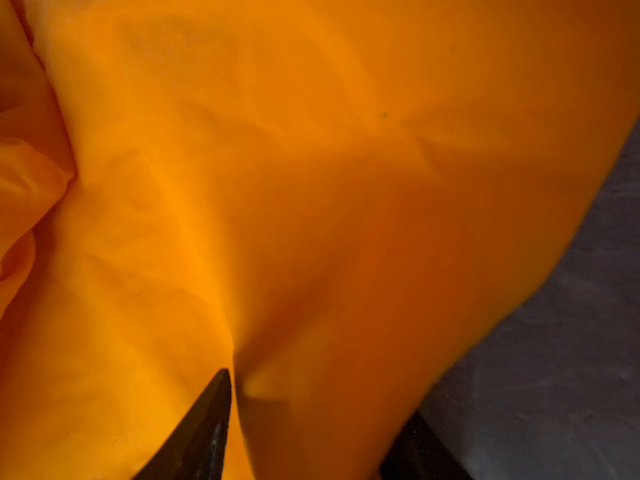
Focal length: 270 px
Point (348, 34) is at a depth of 9 cm.
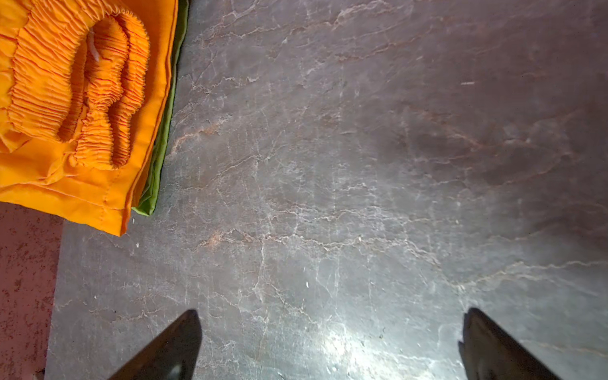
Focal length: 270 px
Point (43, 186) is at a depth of 29 cm.
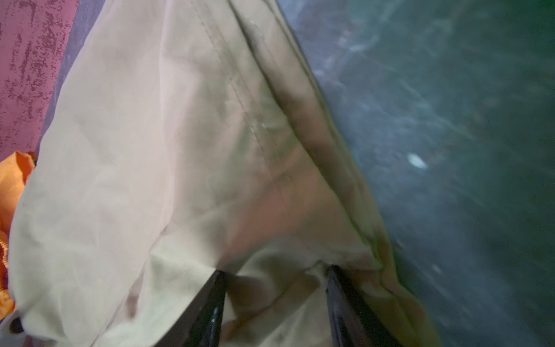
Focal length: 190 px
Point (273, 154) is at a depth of 9 cm.
